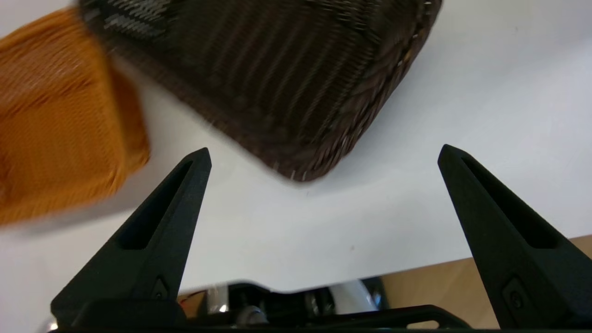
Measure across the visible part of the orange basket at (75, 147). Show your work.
Real size ≈ 20.4 cm
Opposite edges: (36, 20), (79, 204)
Size in pixels = √((79 − 36)² + (204 − 20)²) = 189 px
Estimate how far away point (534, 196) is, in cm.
30.0
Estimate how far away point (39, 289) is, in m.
0.433
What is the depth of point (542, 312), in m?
0.070
